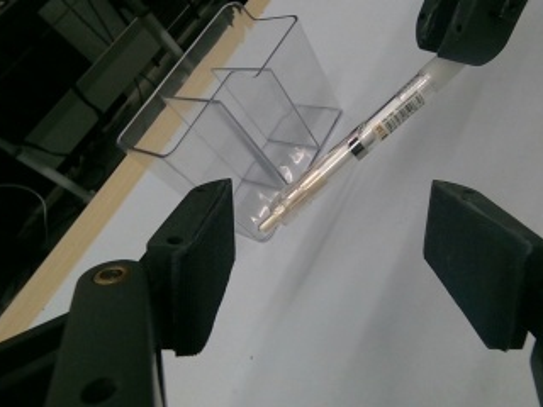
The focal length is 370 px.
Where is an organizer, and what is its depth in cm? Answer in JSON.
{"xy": [236, 119], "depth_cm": 21.2}
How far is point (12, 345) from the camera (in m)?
0.06
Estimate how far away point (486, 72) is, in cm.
25.7
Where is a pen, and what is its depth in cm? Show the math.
Location: (438, 72)
Edges: (260, 229), (451, 61)
Size in pixels = √((451 - 260)² + (229 - 61)²) = 254 px
Real size ≈ 10.4 cm
Depth = focal length × real size / size in pixels = 370 × 10.4 / 254 = 15.1 cm
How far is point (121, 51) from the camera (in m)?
1.52
